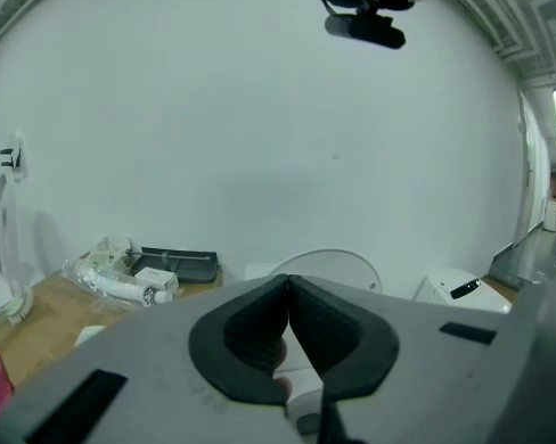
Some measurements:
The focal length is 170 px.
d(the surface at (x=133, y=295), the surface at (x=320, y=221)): 0.59 m.
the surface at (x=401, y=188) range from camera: 0.59 m.
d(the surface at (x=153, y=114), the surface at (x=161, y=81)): 0.12 m.
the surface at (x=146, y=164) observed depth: 0.46 m.
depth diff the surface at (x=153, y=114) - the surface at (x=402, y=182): -0.17 m.
